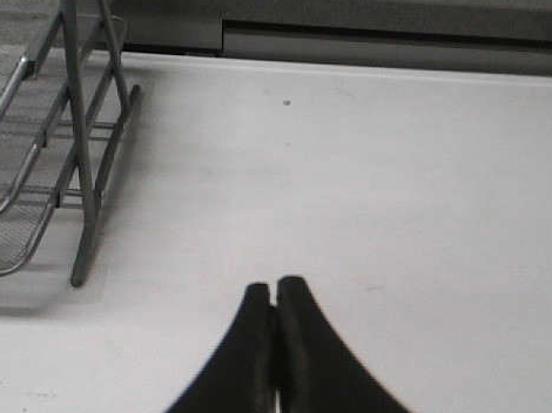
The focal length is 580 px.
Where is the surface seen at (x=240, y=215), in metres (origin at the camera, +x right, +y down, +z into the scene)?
(-0.033, 0.008, 0.539)

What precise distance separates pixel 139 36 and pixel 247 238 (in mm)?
337

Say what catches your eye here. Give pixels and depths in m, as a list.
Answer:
- rack (75, 135): 0.454 m

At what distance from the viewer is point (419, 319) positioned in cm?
47.3

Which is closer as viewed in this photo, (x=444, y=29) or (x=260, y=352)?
(x=260, y=352)

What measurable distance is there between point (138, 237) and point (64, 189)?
0.290ft

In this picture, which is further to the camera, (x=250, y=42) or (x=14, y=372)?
(x=250, y=42)

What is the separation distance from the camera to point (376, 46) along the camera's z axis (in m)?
0.718

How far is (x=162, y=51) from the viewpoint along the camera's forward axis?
722mm

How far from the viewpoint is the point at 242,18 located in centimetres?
68.6

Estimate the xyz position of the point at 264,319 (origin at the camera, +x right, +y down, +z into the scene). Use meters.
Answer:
(-0.002, 0.018, 0.096)

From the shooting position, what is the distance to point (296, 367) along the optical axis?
0.273ft

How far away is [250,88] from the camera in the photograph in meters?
0.684

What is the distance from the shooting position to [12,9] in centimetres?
46.8

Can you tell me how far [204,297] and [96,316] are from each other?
0.274 ft

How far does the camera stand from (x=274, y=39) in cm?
71.0

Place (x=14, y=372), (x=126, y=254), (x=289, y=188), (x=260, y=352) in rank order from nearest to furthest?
(x=260, y=352) < (x=14, y=372) < (x=126, y=254) < (x=289, y=188)

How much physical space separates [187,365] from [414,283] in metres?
0.200
